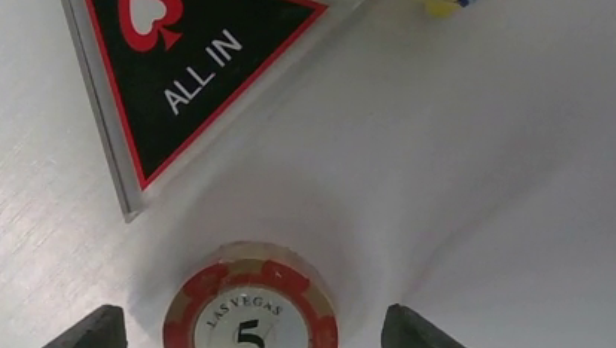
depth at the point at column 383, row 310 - 0.16 meters
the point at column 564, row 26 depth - 0.15 meters
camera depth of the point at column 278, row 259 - 0.15 meters
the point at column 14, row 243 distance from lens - 0.15 meters
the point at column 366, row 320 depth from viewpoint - 0.16 meters
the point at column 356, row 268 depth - 0.15 meters
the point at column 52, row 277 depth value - 0.15 meters
